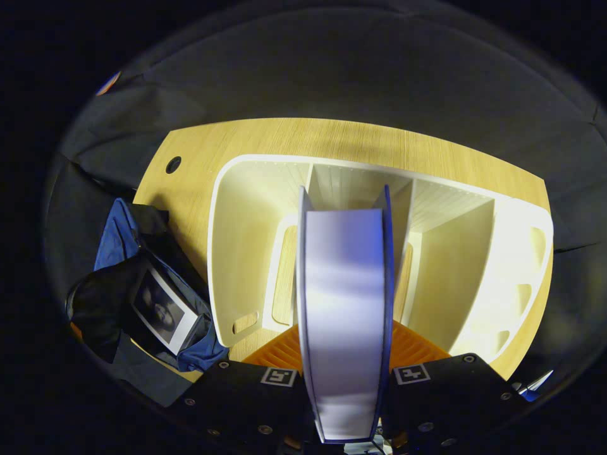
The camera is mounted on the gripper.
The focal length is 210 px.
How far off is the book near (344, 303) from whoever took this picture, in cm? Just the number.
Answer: 8.2
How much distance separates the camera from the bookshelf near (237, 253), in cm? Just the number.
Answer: 22.2
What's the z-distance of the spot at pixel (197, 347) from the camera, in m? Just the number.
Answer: 0.254
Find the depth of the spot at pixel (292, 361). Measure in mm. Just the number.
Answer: 83
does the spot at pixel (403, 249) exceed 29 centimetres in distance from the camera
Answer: No
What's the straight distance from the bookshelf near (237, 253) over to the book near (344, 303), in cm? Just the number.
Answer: 16.8
